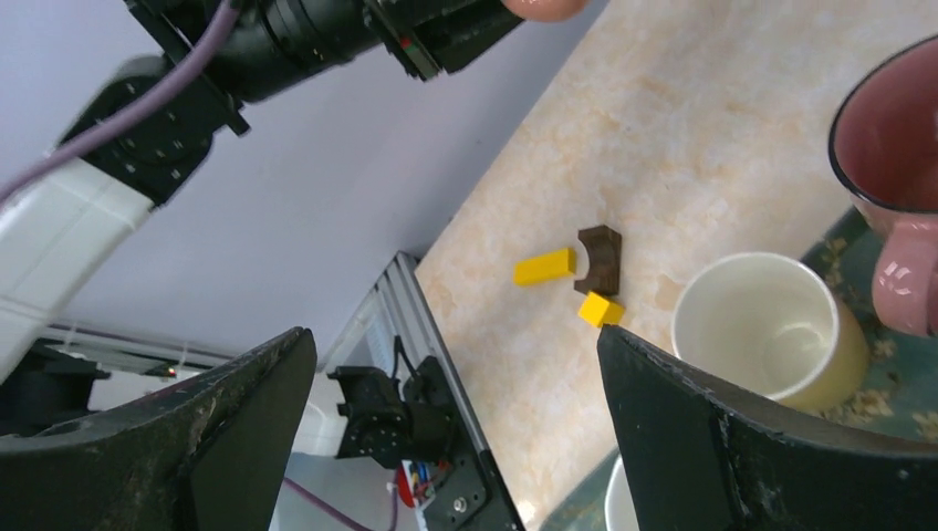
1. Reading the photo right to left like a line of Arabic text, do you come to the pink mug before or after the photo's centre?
before
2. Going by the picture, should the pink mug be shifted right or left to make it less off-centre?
left
